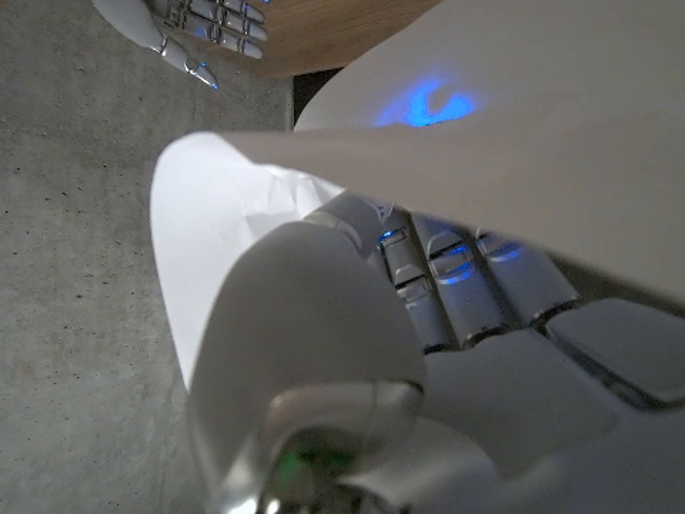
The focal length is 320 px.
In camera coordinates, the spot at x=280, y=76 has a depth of 89.9 centimeters.
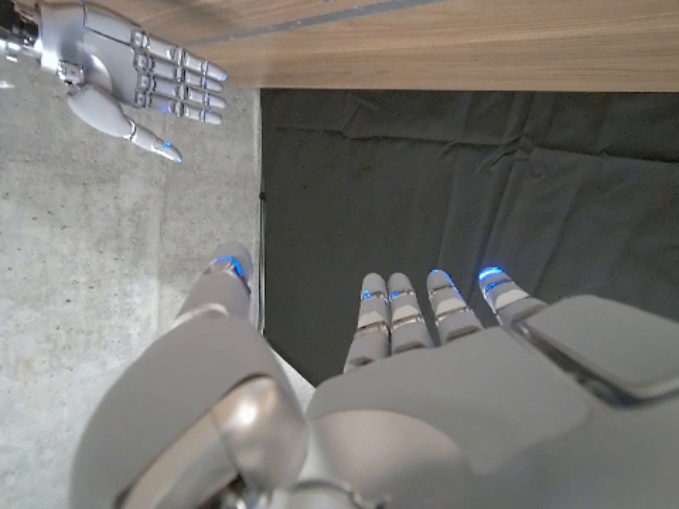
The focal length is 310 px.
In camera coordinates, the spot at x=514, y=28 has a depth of 34.2 centimeters.
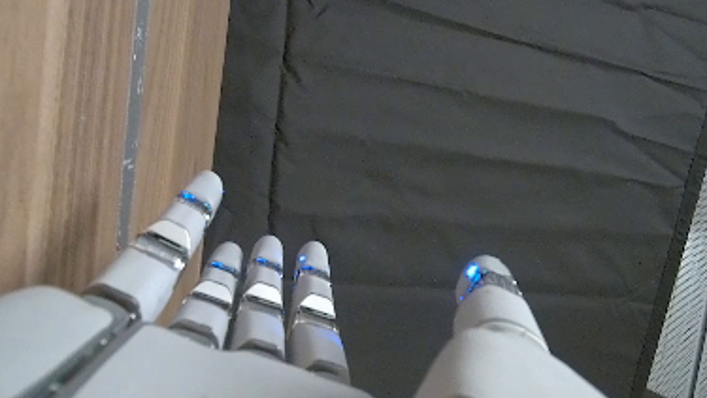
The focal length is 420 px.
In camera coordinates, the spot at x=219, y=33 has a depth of 44.0 centimeters.
